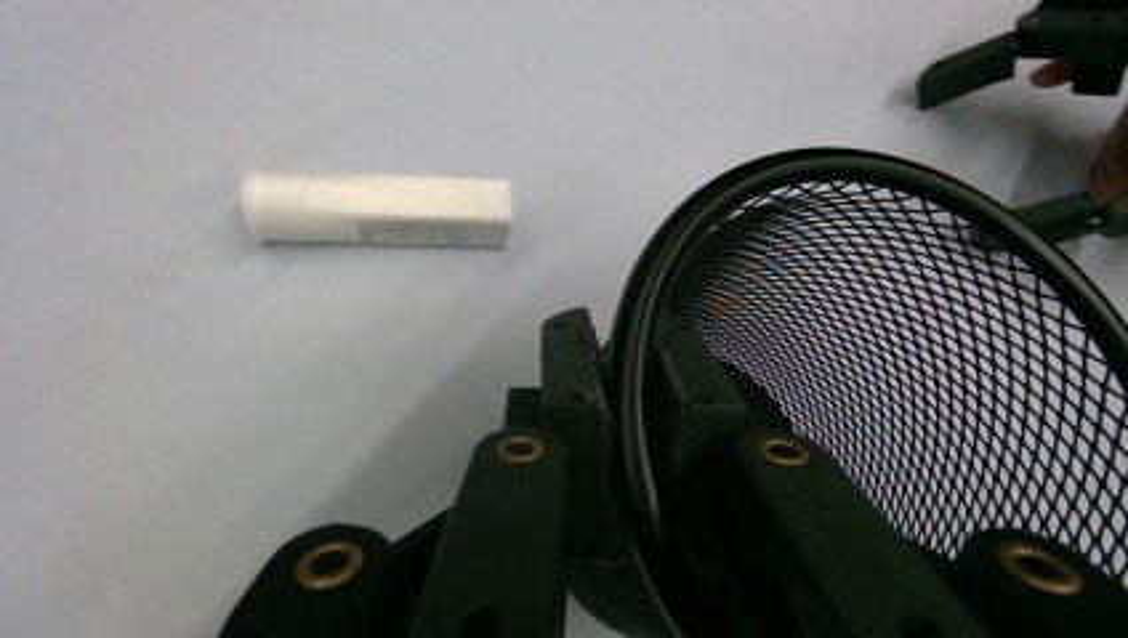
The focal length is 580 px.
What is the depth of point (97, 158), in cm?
21.9
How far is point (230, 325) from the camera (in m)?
0.20
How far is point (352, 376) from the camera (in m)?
0.20
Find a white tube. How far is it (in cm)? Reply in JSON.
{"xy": [373, 211], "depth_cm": 20.2}
